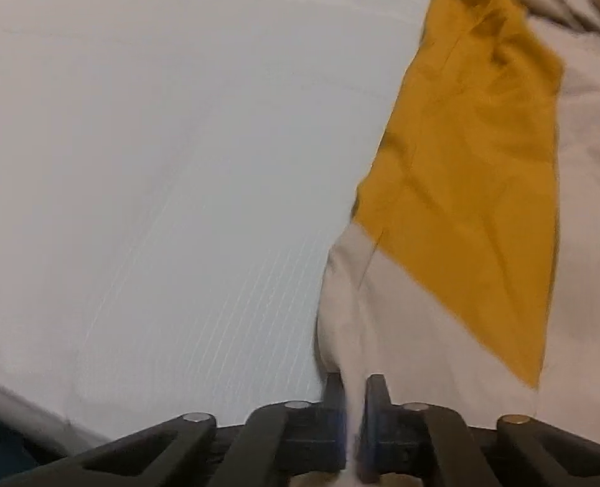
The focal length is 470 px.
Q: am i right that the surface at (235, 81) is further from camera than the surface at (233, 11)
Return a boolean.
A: False
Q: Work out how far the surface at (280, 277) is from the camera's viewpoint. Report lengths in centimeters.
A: 21.9 centimetres.
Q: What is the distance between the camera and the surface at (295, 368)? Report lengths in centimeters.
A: 19.3 centimetres.
